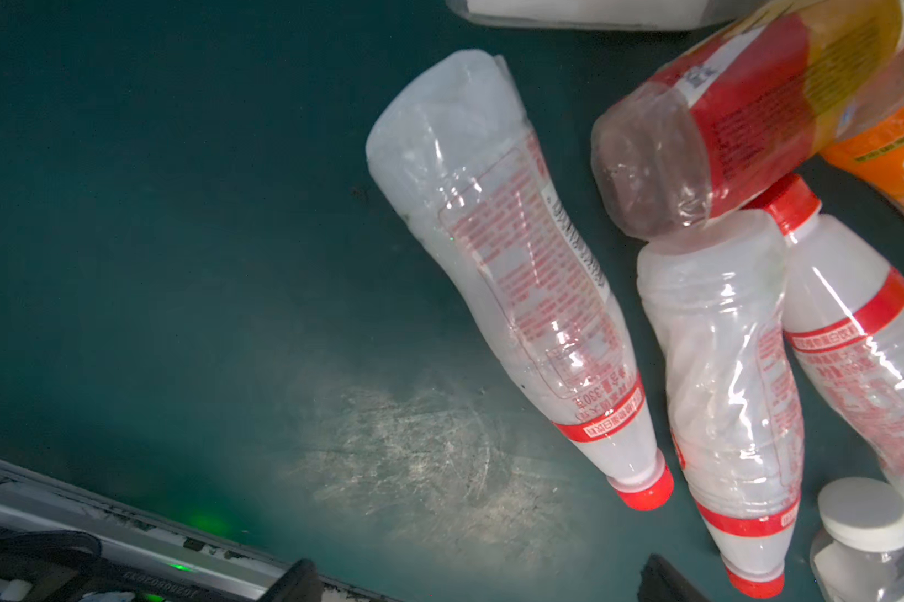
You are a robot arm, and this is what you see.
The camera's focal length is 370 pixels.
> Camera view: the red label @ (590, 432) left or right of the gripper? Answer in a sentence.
Compared with the jaws, the red label @ (590, 432) is off to the right.
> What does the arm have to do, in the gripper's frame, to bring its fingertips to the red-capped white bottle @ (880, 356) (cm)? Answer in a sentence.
The TCP reaches the red-capped white bottle @ (880, 356) after a tool-frame translation of 18.2 centimetres to the right, 1.4 centimetres up and 8.5 centimetres forward.
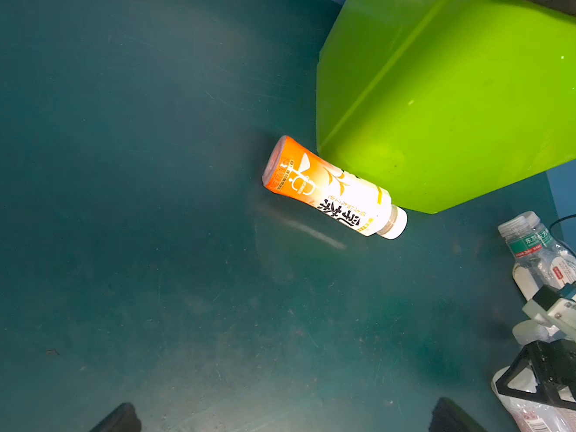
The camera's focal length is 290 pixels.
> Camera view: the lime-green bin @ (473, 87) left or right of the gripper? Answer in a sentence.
Compared with the jaws, the lime-green bin @ (473, 87) is off to the right.
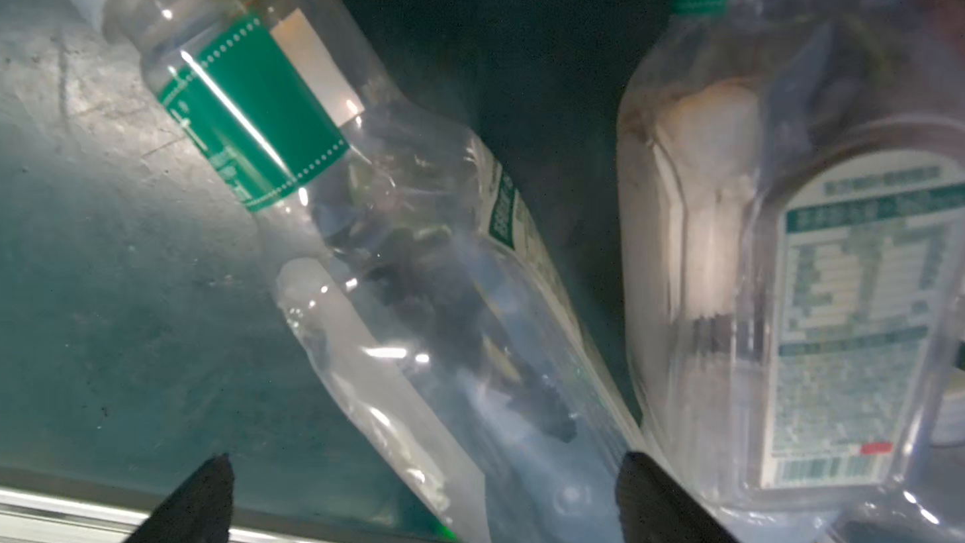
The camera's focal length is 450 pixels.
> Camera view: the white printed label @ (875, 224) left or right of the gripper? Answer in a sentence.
Compared with the jaws, the white printed label @ (875, 224) is off to the right.
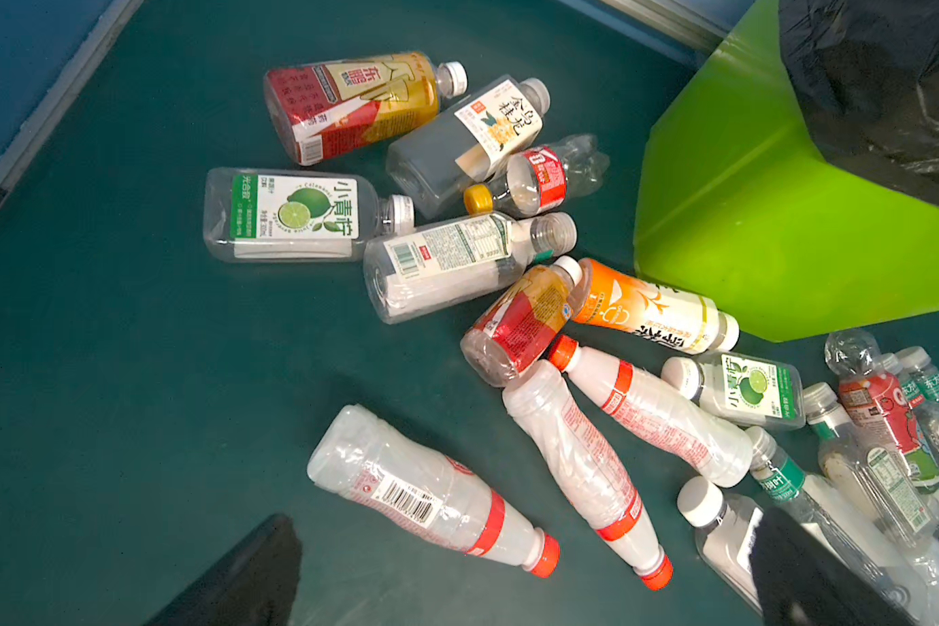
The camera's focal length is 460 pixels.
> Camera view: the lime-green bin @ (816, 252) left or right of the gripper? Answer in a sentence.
Compared with the jaws, the lime-green bin @ (816, 252) is off to the right.
